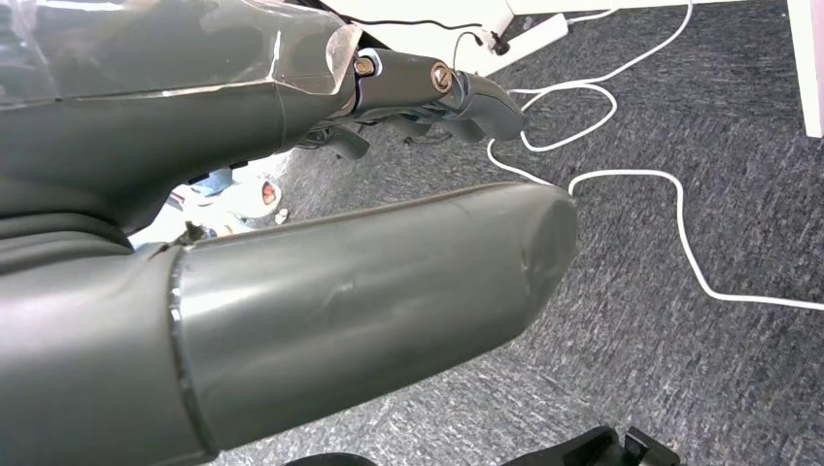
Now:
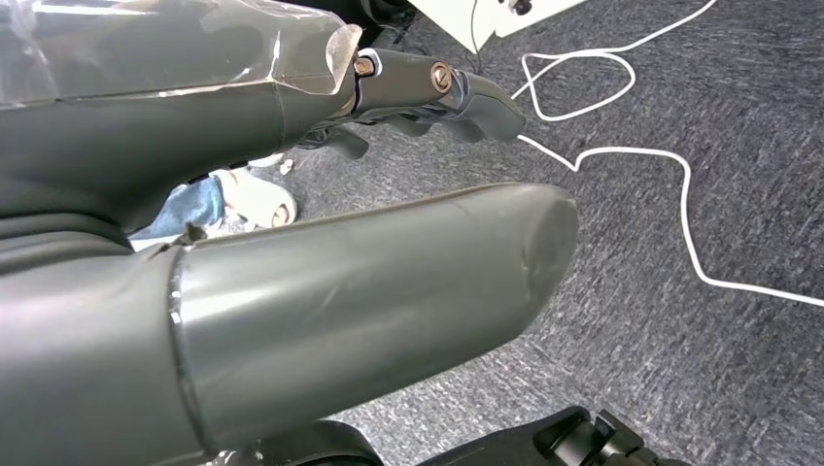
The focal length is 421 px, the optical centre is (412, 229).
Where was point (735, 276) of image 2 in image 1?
[742, 288]
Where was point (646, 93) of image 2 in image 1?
[629, 118]
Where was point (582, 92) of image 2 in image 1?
[567, 122]
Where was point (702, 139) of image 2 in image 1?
[689, 157]
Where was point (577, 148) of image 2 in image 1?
[568, 175]
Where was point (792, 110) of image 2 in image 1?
[772, 123]
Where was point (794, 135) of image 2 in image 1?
[778, 146]
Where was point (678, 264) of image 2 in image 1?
[683, 281]
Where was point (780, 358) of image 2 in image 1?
[803, 370]
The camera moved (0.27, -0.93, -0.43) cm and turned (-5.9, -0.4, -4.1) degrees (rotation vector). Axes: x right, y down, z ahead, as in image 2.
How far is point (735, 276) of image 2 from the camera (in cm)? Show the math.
Same point in image 1: (742, 288)
Lens distortion: small
Corrected for the turn = (742, 288) rotated by (5.9, 0.4, 4.1) degrees = (739, 268)
Disparity in y = 268 - 276 = -8 px, too small to triangulate
Estimated depth ≈ 52.3 cm
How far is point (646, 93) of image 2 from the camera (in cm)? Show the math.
Same point in image 1: (629, 118)
Lens distortion: small
Corrected for the turn = (629, 118) rotated by (5.9, 0.4, 4.1) degrees = (649, 86)
Disparity in y = 86 - 93 = -7 px, too small to triangulate
Estimated depth ≈ 69.4 cm
